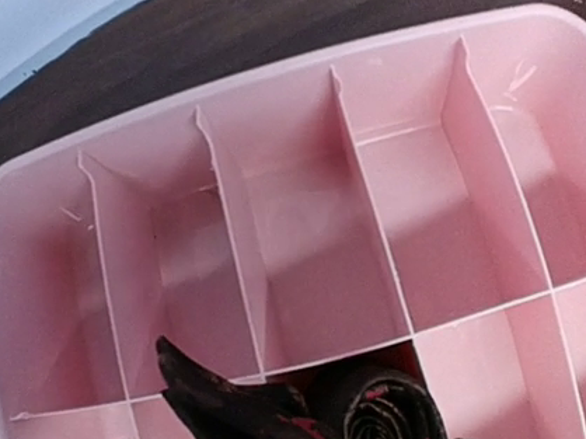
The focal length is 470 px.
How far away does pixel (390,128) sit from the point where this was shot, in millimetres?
About 252 mm
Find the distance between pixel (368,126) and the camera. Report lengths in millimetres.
About 248 mm
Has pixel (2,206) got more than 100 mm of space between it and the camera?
Yes
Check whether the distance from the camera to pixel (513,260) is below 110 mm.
No
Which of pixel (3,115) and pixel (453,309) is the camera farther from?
Pixel (3,115)
